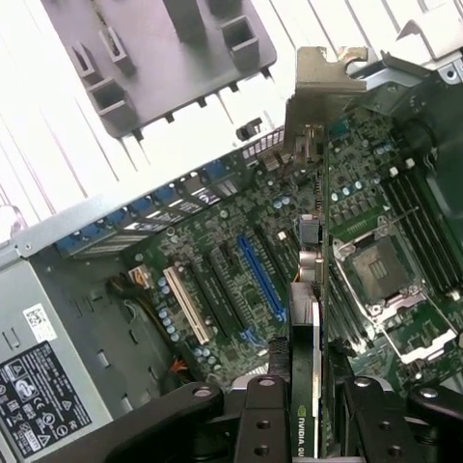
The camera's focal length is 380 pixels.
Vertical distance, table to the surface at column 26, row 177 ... 0.000 m
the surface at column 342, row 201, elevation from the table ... 0.023 m
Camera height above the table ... 0.428 m
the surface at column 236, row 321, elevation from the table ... 0.025 m
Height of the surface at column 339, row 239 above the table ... 0.024 m
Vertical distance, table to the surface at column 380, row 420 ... 0.339 m
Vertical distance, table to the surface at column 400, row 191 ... 0.026 m
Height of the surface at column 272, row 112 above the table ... 0.171 m
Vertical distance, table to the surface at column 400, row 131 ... 0.026 m
